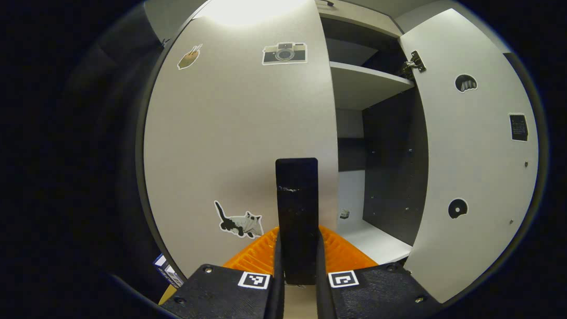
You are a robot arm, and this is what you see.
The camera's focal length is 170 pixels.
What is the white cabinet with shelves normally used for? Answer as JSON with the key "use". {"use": "storing things"}
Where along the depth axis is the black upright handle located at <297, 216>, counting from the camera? Looks like 4.7in.
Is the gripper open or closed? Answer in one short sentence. The gripper looks closed or nearly closed.
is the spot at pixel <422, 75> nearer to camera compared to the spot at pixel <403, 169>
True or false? True.
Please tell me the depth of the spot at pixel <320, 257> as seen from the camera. That's 3.5in.
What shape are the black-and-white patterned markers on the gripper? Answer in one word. Square
